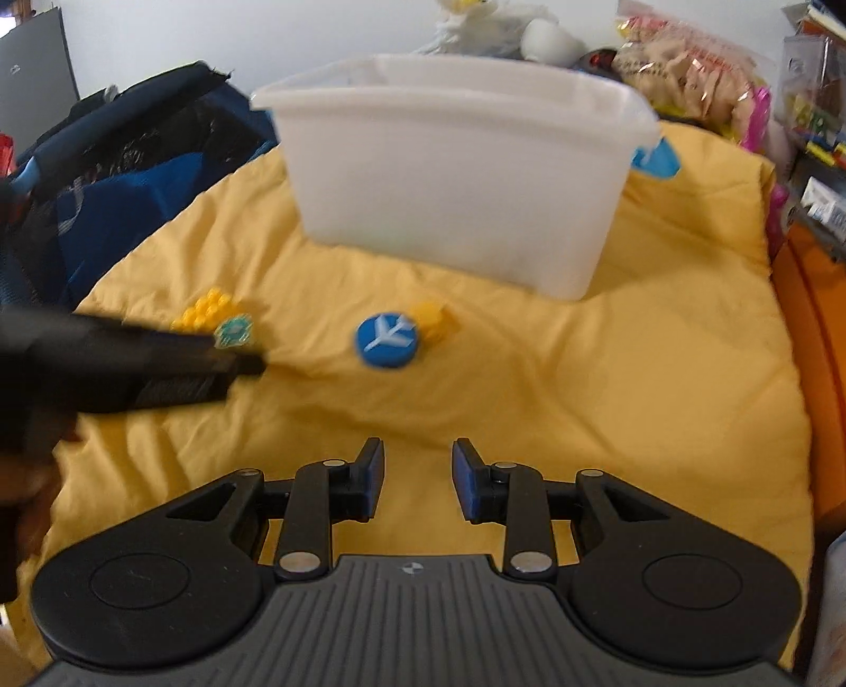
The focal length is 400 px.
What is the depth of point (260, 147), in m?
0.61
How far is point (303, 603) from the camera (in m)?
0.05
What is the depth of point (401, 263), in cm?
27.4
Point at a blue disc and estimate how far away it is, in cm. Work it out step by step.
Position in the image: (386, 337)
Edge pixels: (355, 340), (417, 340)
Size in the image = 417 − 355 = 62 px
Real size ≈ 3.6 cm
Depth = focal length × real size ÷ size in the image = 400 × 3.6 ÷ 62 = 23.2 cm
